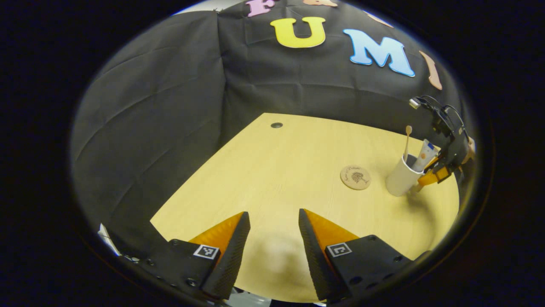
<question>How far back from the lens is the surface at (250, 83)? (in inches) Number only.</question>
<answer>33.6</answer>
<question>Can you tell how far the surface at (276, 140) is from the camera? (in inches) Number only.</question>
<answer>22.1</answer>
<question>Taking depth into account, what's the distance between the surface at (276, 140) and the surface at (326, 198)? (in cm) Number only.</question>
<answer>33.8</answer>
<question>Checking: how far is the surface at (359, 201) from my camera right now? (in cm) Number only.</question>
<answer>28.5</answer>
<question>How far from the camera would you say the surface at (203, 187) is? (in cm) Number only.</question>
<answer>37.5</answer>
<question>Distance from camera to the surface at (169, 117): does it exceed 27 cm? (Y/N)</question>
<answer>Y</answer>
